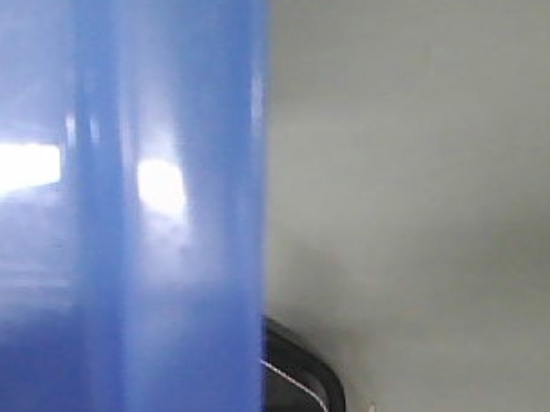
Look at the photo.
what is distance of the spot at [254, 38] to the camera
~8.4 cm.
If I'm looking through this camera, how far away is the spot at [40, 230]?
~13.3 cm.
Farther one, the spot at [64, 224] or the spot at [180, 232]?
The spot at [64, 224].
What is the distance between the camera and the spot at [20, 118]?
~12.9 cm.
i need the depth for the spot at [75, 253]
~13.4 cm.
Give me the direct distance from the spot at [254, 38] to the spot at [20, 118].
~5.8 cm.
